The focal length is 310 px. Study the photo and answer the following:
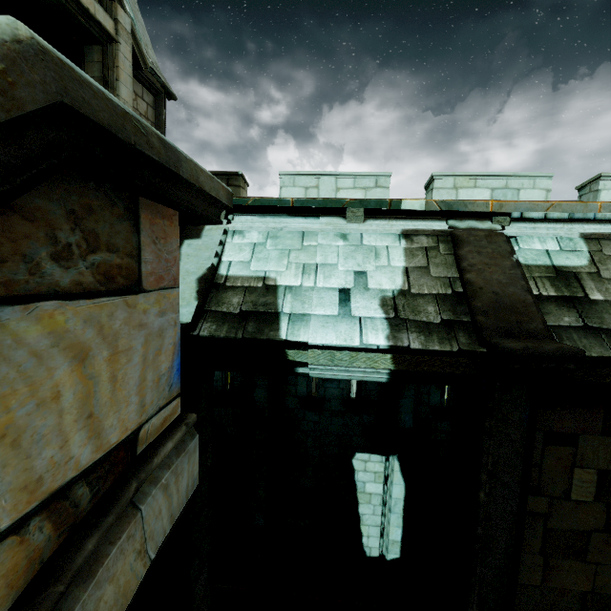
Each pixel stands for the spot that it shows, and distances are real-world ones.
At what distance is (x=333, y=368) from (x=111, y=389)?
7.39 ft

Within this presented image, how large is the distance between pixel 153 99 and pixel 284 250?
8.68m

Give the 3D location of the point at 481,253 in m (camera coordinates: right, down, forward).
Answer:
(2.13, -0.63, 3.70)

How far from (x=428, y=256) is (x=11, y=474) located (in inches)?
155

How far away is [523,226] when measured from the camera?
3951 millimetres

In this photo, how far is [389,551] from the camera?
753cm

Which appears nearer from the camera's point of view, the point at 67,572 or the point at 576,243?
the point at 67,572

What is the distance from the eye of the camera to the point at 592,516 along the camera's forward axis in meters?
3.40

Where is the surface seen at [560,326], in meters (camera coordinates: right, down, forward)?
(2.66, 0.22, 3.18)

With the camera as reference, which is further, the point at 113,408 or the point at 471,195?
the point at 471,195

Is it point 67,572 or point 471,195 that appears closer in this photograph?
point 67,572

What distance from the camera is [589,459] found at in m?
3.34

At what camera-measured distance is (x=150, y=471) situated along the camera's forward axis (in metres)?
1.70

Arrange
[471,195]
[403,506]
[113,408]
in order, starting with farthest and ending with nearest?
1. [403,506]
2. [471,195]
3. [113,408]

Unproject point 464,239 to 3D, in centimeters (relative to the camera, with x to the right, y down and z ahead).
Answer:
(200, -84, 385)

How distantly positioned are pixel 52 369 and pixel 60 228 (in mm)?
562

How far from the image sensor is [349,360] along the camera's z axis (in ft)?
10.5

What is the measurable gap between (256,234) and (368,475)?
22.0 feet

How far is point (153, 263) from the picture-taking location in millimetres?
1851

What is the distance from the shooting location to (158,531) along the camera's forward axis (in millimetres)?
1784

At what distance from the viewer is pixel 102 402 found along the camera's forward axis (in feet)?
4.87

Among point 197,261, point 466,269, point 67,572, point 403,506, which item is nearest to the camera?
point 67,572

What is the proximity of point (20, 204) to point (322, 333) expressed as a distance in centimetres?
254
